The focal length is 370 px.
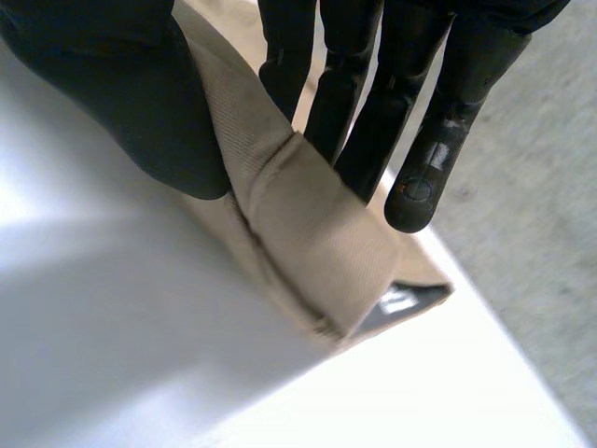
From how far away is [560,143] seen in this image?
52.5cm

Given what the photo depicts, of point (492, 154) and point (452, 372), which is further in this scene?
point (492, 154)

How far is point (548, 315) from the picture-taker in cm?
55.8

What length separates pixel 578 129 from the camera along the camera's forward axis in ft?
1.683

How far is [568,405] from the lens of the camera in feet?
1.827

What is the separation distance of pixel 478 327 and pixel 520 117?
1.045 ft

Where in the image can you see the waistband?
(316, 234)

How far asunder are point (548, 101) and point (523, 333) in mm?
355

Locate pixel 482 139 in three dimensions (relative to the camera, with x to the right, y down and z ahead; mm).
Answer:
(295, -128, 575)

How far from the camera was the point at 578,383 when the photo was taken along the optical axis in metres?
0.547

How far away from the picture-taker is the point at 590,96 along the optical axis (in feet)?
1.650

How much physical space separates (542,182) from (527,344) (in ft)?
0.838

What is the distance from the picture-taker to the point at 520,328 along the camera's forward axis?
0.578 meters

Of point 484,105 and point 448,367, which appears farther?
point 484,105

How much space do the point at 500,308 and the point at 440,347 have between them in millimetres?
210

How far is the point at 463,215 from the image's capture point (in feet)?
1.976

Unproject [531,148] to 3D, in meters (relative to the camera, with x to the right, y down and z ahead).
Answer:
(0.352, -0.108, 0.544)

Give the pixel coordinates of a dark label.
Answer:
(400, 303)
